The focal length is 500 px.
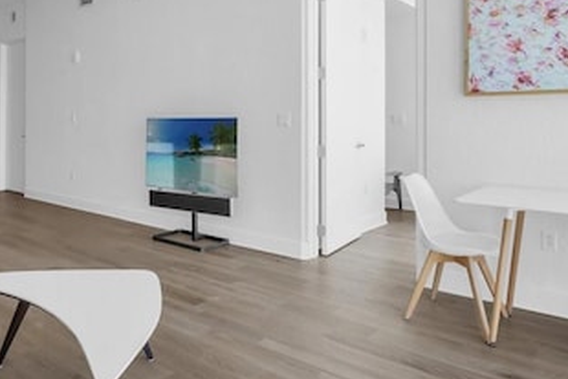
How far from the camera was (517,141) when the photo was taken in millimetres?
3333

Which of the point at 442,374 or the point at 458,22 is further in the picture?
the point at 458,22

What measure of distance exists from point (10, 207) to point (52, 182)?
0.62 metres

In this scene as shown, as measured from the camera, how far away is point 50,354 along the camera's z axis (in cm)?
248

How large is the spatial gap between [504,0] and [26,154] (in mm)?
6305

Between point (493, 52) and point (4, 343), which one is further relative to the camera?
point (493, 52)

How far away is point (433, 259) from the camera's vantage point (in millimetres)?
3125

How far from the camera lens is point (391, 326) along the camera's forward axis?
10.0ft

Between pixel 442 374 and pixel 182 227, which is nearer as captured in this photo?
pixel 442 374

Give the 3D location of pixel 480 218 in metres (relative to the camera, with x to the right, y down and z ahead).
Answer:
(1.25, 0.16, 3.51)

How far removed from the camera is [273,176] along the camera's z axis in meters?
4.37

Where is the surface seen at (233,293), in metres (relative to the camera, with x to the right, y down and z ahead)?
(-0.36, 0.68, 3.44)

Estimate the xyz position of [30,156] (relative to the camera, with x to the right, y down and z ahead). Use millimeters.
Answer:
(-3668, -479, 6784)

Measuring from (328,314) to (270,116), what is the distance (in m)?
1.82

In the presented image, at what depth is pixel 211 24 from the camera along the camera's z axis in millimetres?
4551

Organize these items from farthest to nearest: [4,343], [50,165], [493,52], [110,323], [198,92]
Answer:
[50,165], [198,92], [493,52], [4,343], [110,323]

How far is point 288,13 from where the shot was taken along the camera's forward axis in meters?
4.11

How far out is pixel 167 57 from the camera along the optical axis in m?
4.91

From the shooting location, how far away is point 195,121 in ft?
14.8

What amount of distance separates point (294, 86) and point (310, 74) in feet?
0.58

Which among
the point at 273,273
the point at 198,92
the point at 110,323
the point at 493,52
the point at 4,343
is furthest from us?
the point at 198,92

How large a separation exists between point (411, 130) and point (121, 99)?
394cm

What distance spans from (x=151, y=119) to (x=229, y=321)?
97.4 inches
